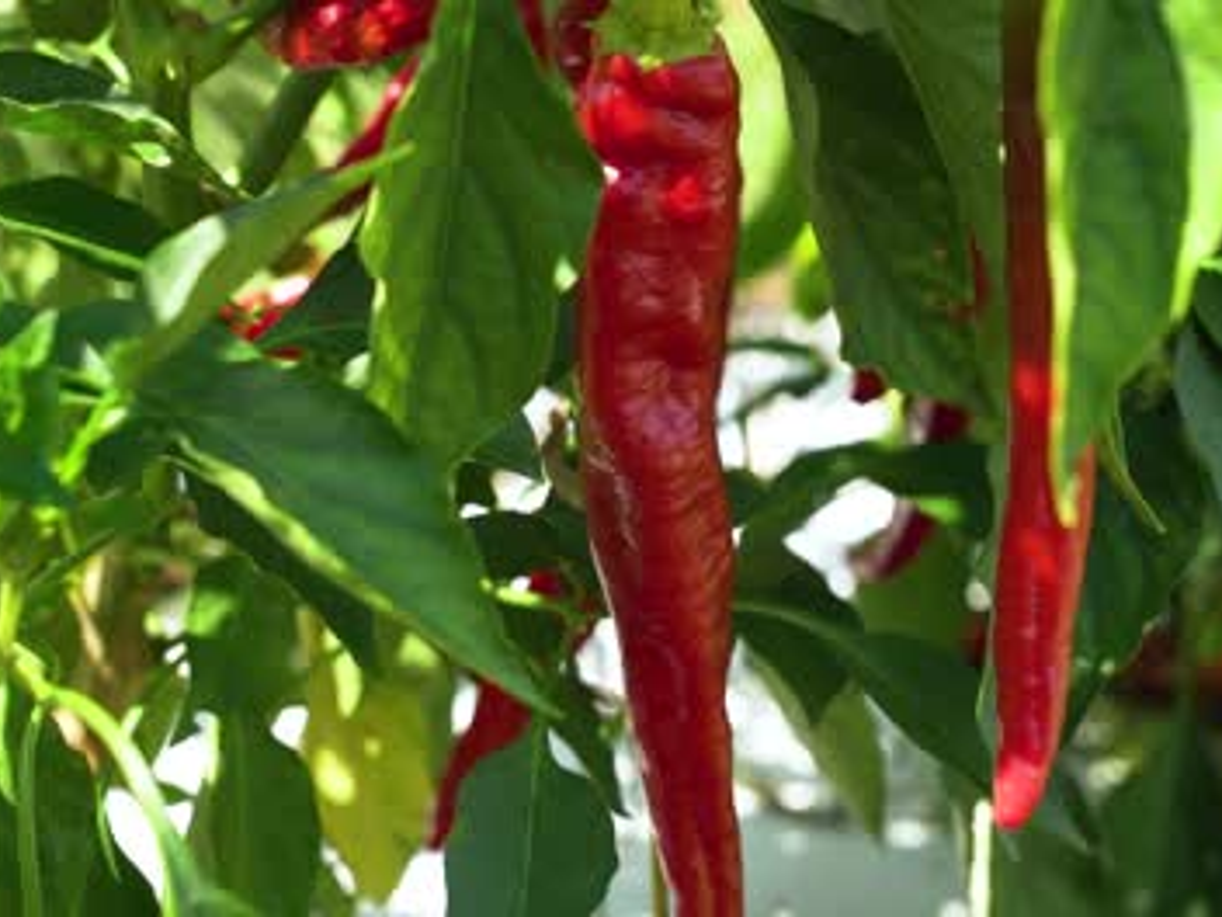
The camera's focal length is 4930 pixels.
1. Between the plant stem at column 282, row 126 and the green leaf at column 341, row 498, which is nearer the lens?
The green leaf
2. What's the length of the vector from the small red pepper in background at column 487, row 727 to the plant stem at column 282, row 126?
Around 16.0 cm
3. Find the true width of the plant stem at column 282, row 126.
Around 0.8 cm
4. Distance of the small red pepper in background at column 487, row 727 from the lens?
Around 114.2 cm
